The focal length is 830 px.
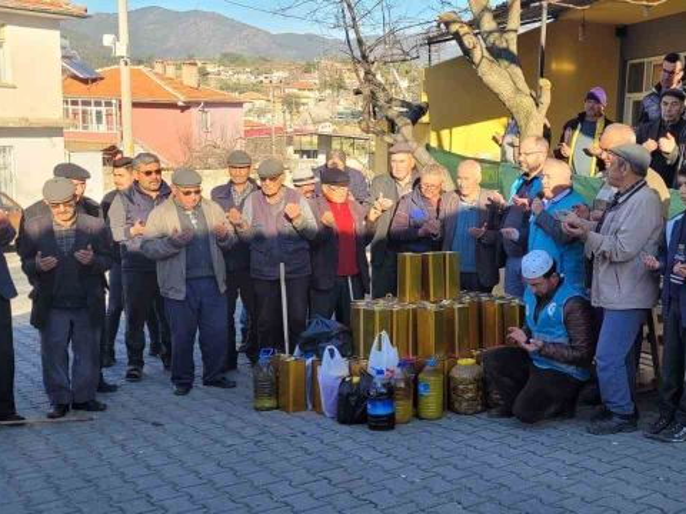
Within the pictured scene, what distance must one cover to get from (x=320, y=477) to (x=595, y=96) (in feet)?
16.7

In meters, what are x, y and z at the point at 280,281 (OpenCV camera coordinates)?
(-0.49, 0.20, 6.75)

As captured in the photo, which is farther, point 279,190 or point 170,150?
point 170,150

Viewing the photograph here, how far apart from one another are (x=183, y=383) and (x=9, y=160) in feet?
75.4

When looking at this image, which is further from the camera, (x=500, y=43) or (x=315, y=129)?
(x=315, y=129)

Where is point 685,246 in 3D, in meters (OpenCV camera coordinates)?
(2.02, -0.06, 4.72)

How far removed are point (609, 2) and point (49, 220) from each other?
342 inches

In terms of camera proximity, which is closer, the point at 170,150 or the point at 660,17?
the point at 660,17

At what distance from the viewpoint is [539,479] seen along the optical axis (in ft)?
14.7

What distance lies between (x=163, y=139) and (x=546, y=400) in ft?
174

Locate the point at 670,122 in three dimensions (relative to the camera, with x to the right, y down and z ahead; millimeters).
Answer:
(2803, -1158, 6832)

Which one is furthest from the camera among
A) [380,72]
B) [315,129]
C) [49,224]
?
[315,129]

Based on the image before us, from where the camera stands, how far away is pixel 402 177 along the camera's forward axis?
24.1 feet

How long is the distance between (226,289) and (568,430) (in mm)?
3108

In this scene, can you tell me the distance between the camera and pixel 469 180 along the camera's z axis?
6721 mm

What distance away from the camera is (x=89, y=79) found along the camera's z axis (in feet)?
167

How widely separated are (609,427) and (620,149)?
177 centimetres

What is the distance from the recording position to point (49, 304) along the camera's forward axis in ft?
19.9

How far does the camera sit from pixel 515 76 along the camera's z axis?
32.8 ft

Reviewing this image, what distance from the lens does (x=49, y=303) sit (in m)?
6.08

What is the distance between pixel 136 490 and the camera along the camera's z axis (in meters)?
4.68

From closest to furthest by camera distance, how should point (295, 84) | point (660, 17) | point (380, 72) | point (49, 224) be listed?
point (49, 224) → point (660, 17) → point (380, 72) → point (295, 84)

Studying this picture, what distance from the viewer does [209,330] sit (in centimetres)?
668
